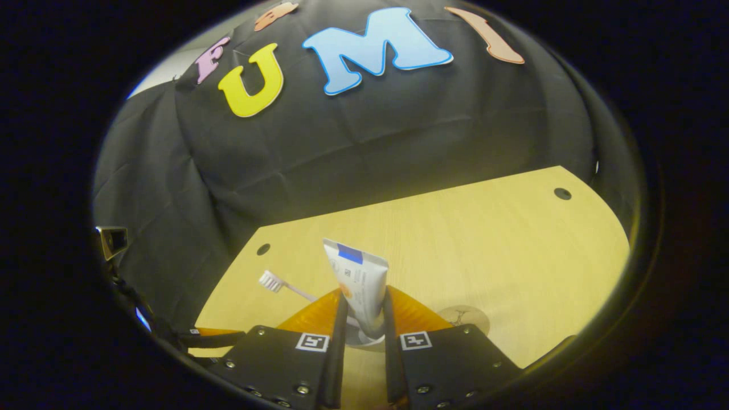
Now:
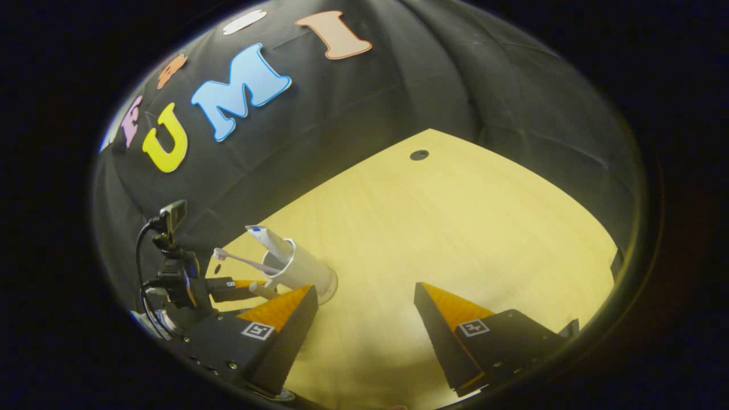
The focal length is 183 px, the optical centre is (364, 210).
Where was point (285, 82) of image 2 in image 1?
[444, 55]
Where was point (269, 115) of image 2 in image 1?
[413, 85]
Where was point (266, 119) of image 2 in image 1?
[407, 87]
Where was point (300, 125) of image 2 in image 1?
[450, 111]
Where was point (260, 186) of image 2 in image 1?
[366, 166]
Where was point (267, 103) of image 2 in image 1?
[416, 70]
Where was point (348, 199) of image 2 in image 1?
[499, 220]
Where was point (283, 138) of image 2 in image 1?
[422, 118]
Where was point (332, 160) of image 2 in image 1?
[469, 165]
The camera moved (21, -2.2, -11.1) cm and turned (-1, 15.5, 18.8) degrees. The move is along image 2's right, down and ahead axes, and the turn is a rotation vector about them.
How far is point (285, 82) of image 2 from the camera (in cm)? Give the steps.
Match in image 1: (444, 55)
Lens distortion: too large to triangulate
Depth ≈ 37.6 cm
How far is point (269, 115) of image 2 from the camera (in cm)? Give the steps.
Match in image 1: (413, 85)
Lens distortion: too large to triangulate
Depth ≈ 44.9 cm
